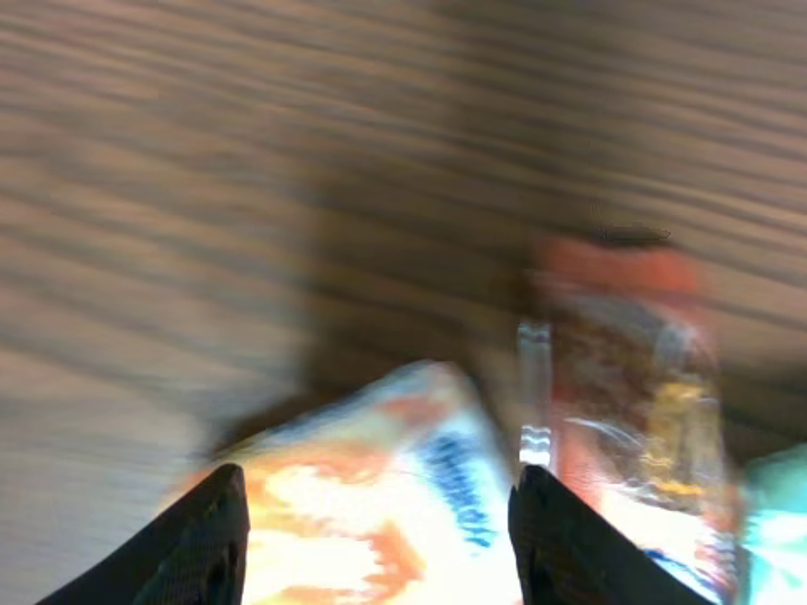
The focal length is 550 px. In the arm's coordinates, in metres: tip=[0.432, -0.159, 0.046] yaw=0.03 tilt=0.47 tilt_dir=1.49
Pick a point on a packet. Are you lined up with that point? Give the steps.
Packet: pixel (379, 481)
Going straight down, the gripper lands at: (364, 439)
Offset right in the picture: about 0.004 m
Offset up in the picture: about -0.010 m
Picture right, in the arm's axes = (cos(yaw), sin(yaw)) = (cos(0.03), sin(0.03)) = (1.000, 0.030)
Picture up, in the arm's axes = (-sin(yaw), cos(yaw)) = (-0.030, 1.000)
Move = offset right * picture right + offset up * picture up = 0.004 * (1.000, 0.030) + (-0.010) * (-0.030, 1.000) = (0.004, -0.010) m
New position = tip + move = (0.432, -0.159) + (0.004, -0.010) = (0.436, -0.169) m
Distance to move = sqrt(0.004^2 + (-0.010)^2) = 0.011 m
Lined up (within 0.02 m)? 0.011 < 0.02, so yes
